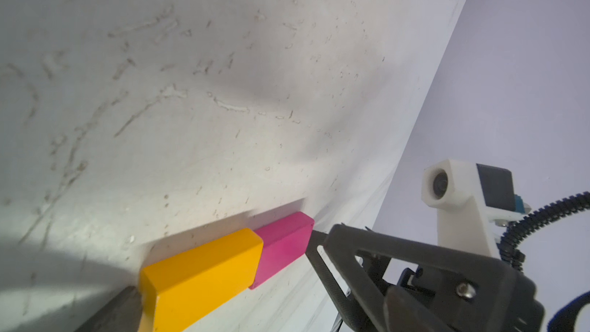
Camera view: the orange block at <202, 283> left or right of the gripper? left
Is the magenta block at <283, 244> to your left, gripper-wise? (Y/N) N
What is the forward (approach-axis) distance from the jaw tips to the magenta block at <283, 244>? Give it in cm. 5.3 centimeters
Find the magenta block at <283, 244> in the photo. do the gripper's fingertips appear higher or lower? lower
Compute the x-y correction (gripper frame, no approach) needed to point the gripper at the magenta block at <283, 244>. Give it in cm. 1.1 centimeters right, 2.5 centimeters down
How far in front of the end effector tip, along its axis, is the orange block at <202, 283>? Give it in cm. 1.0 centimeters
